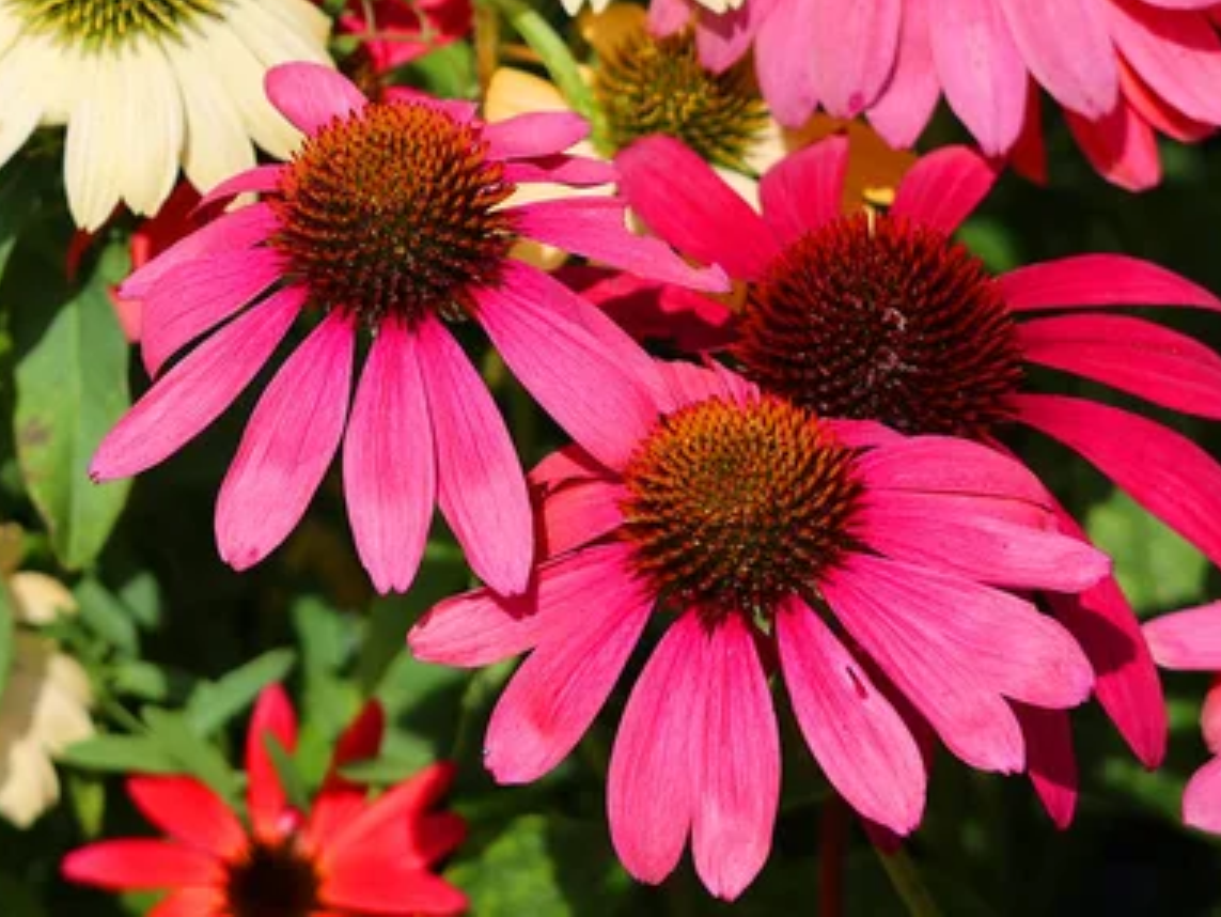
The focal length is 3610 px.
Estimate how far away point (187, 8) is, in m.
0.442
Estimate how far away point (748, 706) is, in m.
0.392
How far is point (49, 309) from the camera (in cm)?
46.8
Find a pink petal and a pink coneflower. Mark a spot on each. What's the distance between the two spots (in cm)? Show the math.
Pink petal: pixel (475, 463), depth ≈ 39.8 cm
Pink coneflower: pixel (783, 601), depth ≈ 40.0 cm
Difference in the image plane ≈ 3.7 cm
Depth difference = 40.0 − 39.8 = 0.2 cm
Distance = √(difference in the image plane² + depth difference²) = √(3.7² + 0.2²) = 3.7 cm
